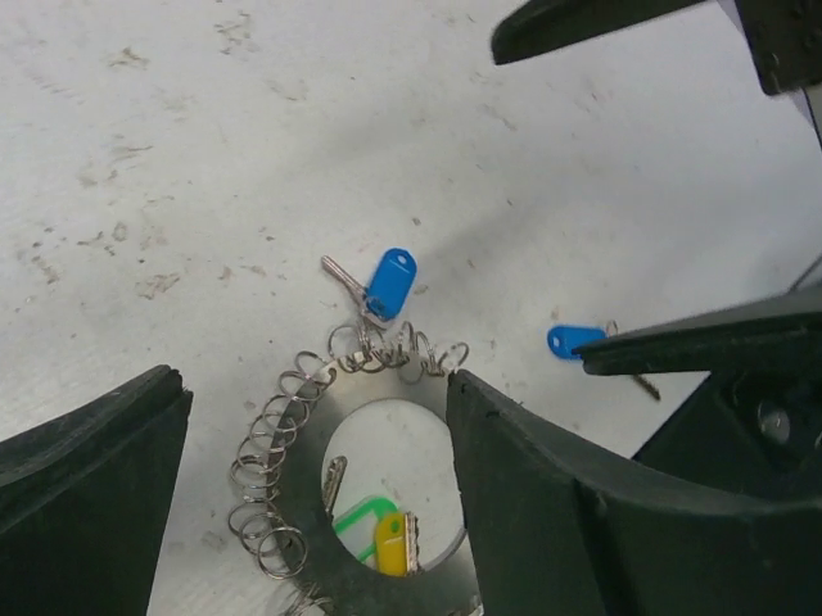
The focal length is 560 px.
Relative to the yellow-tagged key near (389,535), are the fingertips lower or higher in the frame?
In the frame, the fingertips appear higher than the yellow-tagged key near (389,535).

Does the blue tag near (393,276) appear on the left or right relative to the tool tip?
It's right for the blue tag near (393,276).

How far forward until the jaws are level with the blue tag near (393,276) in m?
0.13 m forward.

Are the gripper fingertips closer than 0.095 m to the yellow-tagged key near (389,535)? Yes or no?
no

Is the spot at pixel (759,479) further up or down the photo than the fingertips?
The spot at pixel (759,479) is further down in the photo.

